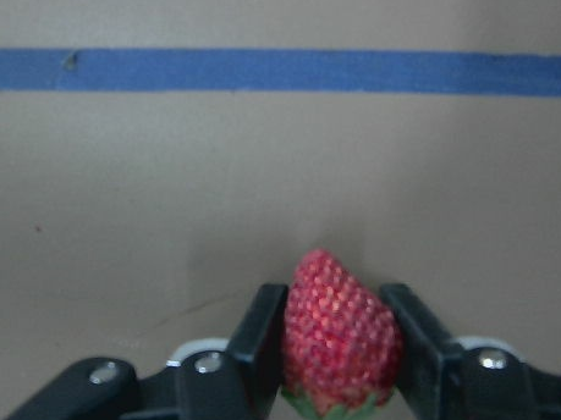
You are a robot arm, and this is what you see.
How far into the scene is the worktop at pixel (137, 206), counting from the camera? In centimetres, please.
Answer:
14.5 centimetres or so.
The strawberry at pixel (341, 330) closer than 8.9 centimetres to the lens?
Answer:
No.
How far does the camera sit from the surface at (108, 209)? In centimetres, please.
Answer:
14.5 centimetres, roughly.
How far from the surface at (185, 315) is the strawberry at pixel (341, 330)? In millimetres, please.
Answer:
I'd say 46 millimetres.
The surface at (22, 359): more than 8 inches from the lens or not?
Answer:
No.
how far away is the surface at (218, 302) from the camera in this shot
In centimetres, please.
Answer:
It's roughly 15.2 centimetres from the lens.
